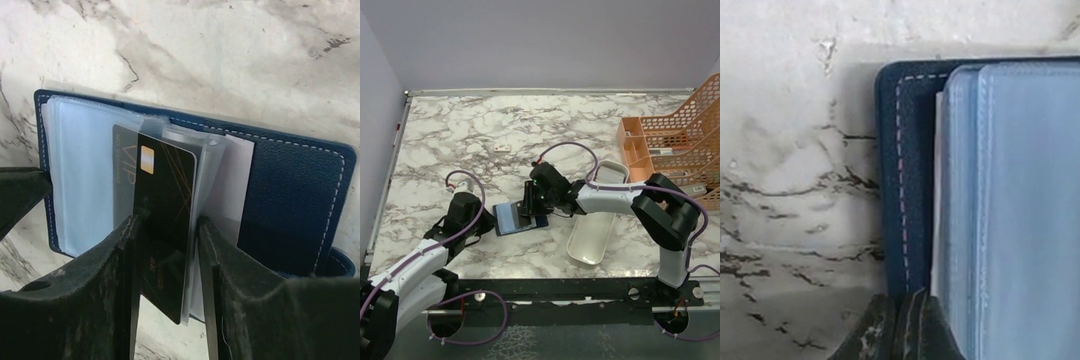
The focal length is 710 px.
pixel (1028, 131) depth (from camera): 15.4 centimeters
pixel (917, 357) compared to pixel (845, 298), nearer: pixel (917, 357)
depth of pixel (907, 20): 15.1 centimeters
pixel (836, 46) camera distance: 14.5 centimeters
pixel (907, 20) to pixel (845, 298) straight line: 6.1 centimeters
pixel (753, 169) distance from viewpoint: 14.0 centimeters
